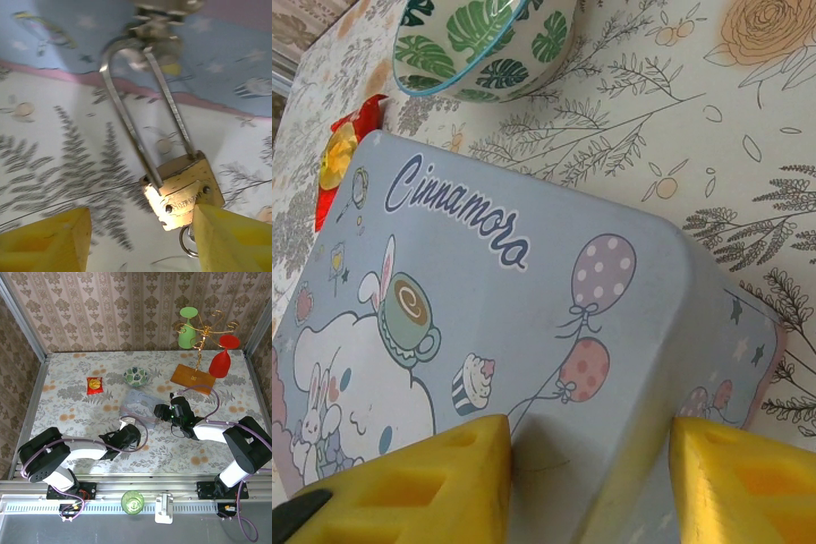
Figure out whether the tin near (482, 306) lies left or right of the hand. left
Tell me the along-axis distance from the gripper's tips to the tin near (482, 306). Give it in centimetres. 2.8
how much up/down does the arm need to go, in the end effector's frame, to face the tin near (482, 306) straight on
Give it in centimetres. up 1.7
